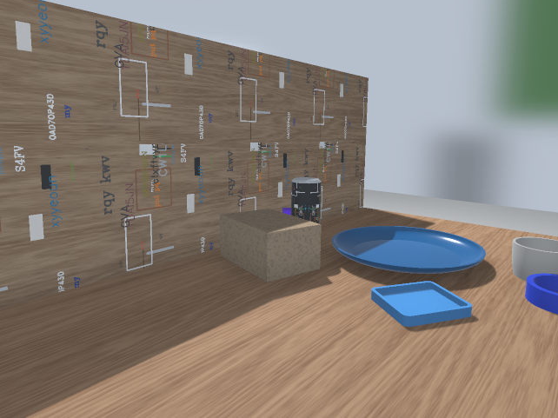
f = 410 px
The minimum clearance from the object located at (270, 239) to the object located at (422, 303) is 125 mm.
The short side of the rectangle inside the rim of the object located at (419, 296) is 80 mm.
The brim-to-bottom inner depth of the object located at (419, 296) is 8 mm.
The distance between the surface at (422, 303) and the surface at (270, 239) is 224 mm.
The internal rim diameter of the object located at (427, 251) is 254 mm.
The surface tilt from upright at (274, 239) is 0 deg.
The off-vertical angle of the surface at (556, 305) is 0 deg.
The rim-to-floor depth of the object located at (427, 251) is 20 mm.
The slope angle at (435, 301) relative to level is 0 deg.
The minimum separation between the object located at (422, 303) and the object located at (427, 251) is 20 mm.
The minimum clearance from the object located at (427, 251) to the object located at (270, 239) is 38 mm.
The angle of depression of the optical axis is 11 deg.
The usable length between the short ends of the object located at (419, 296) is 89 mm.
